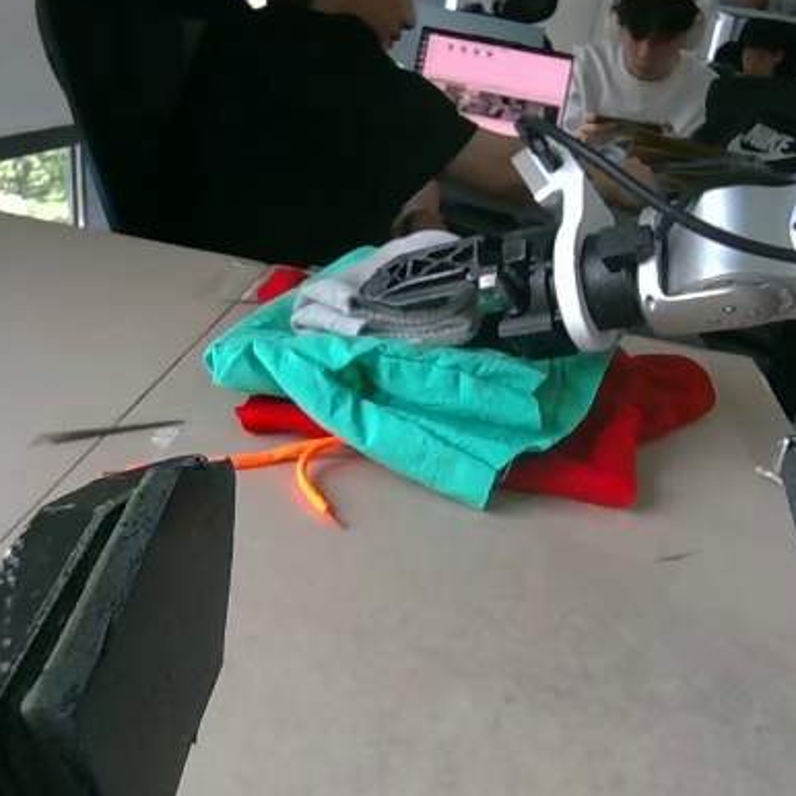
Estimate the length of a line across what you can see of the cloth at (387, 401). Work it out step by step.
Actual size ≈ 17.7 cm
Edge pixels: (209, 368), (568, 435)
Apparent size = √((568 − 209)² + (435 − 368)²) = 365 px
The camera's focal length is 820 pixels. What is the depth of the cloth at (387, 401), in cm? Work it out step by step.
Depth = focal length × actual size / apparent size = 820 × 17.7 / 365 = 39.8 cm
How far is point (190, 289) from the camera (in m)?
0.569
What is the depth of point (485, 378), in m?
0.378
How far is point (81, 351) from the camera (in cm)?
46.4
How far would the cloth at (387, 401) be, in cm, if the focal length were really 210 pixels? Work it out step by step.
Depth = focal length × actual size / apparent size = 210 × 17.7 / 365 = 10.2 cm
